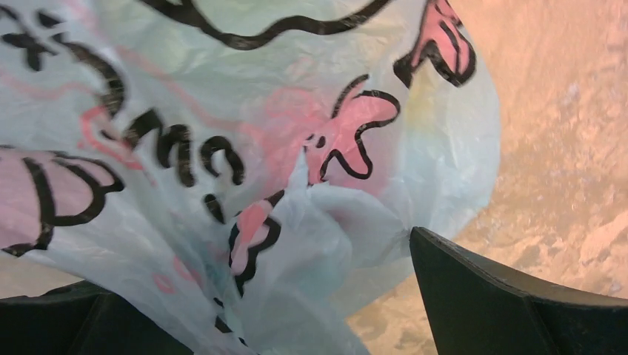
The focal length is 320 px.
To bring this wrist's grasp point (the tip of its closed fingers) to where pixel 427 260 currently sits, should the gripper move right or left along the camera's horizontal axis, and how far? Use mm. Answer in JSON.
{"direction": "right", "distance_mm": 44}

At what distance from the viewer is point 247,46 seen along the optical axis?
18.0 cm

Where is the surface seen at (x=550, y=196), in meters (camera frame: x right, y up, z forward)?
(0.159, -0.010, 0.220)

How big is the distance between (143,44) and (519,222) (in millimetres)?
261

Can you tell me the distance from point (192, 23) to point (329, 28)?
0.076m

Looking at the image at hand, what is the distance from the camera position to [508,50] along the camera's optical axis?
0.653ft

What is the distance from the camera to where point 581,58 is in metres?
0.204

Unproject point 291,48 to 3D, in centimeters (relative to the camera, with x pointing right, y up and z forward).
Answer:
(-1.6, 7.6, 18.2)

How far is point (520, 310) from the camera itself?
0.220 ft

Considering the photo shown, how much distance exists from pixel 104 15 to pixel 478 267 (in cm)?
21.1

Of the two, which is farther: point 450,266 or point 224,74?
point 224,74

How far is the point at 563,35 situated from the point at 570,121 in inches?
2.17

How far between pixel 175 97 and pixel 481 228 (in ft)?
0.696

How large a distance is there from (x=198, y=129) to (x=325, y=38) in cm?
8.8

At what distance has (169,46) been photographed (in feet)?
0.576

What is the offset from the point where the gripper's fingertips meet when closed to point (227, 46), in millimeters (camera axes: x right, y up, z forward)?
(-50, 102, 31)

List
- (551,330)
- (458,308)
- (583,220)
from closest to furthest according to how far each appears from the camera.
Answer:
1. (551,330)
2. (458,308)
3. (583,220)

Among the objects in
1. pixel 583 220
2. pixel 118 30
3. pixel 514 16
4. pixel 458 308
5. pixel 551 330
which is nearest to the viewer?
pixel 551 330

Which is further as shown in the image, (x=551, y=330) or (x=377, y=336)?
(x=377, y=336)

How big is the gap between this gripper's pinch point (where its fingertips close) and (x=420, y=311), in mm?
127

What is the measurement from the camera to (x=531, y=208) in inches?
8.66

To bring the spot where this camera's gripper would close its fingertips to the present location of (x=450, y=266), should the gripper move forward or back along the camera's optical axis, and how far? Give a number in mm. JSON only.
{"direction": "back", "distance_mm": 45}

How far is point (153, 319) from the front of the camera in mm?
85

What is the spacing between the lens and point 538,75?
20.4cm

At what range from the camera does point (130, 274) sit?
0.283 ft

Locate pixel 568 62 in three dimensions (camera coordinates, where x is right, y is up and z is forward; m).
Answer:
(0.159, 0.077, 0.204)
